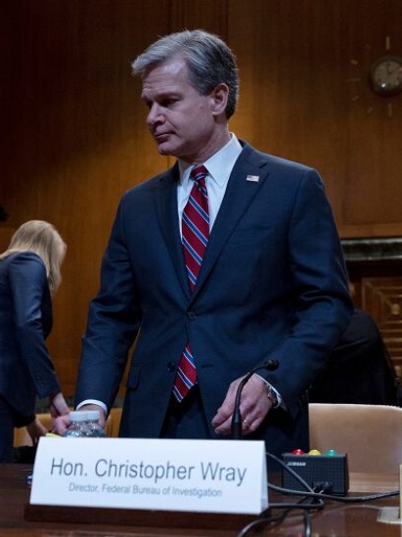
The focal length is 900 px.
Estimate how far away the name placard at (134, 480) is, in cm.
94.0
